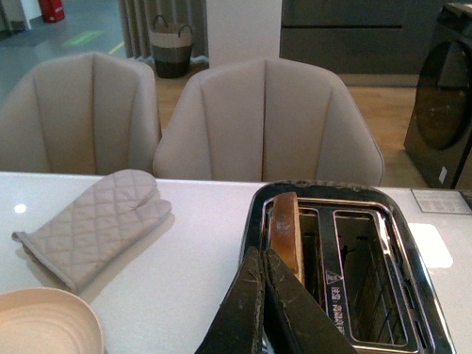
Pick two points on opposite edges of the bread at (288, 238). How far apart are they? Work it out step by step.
Real size: about 2.7 cm
Edges: (268, 240), (300, 237)
Size in pixels = sqrt((300 - 268)^2 + (240 - 237)^2) = 32 px
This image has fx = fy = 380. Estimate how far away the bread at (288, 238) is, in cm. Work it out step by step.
Depth = focal length * real size / size in pixels = 380 * 2.7 / 32 = 32.1 cm
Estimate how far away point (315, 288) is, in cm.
33.5
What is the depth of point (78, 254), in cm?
54.1
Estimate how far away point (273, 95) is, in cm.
87.1
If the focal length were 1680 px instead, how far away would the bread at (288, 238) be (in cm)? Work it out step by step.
Depth = focal length * real size / size in pixels = 1680 * 2.7 / 32 = 141.8 cm
